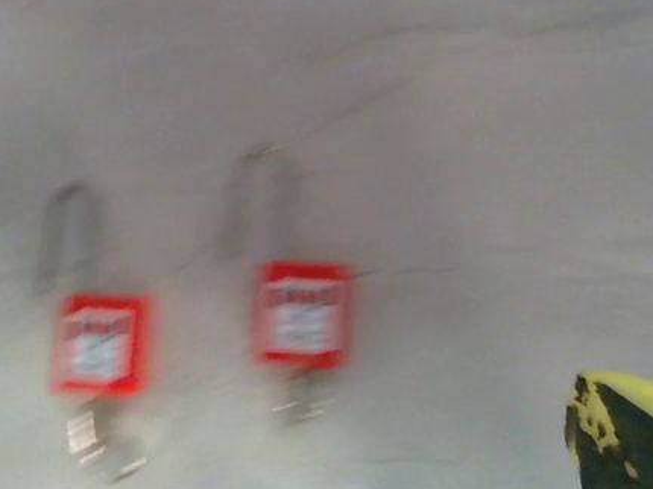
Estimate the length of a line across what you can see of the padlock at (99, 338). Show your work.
Physical size ≈ 14.9 cm
Endpoints: (77, 182), (120, 478)
Size in pixels = √((120 - 77)² + (478 - 182)²) = 299 px
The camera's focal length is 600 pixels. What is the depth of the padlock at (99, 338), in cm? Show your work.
Depth = focal length · physical size / size in pixels = 600 · 14.9 / 299 = 29.9 cm
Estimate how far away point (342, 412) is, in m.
0.271
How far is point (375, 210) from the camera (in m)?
0.287
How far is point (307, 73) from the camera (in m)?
0.307
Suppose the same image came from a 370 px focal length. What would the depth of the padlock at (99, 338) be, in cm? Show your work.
Depth = focal length · physical size / size in pixels = 370 · 14.9 / 299 = 18.4 cm
